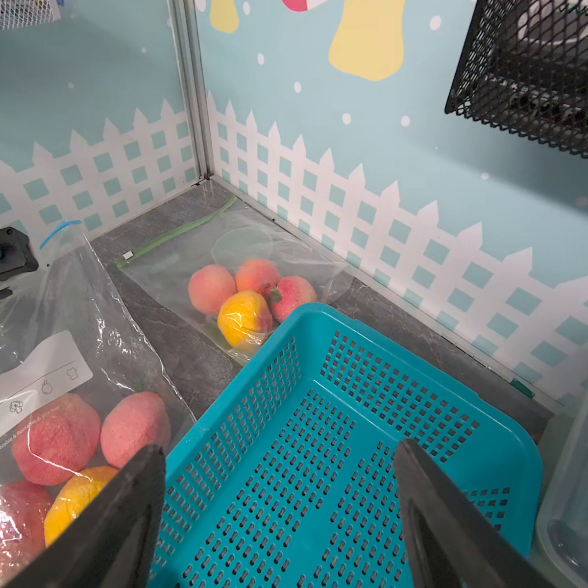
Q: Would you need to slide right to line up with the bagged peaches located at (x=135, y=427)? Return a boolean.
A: False
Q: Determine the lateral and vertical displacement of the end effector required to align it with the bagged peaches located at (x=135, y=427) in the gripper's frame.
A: Left by 0.151 m, then down by 0.193 m
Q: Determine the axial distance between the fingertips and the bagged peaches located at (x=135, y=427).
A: 0.184 m
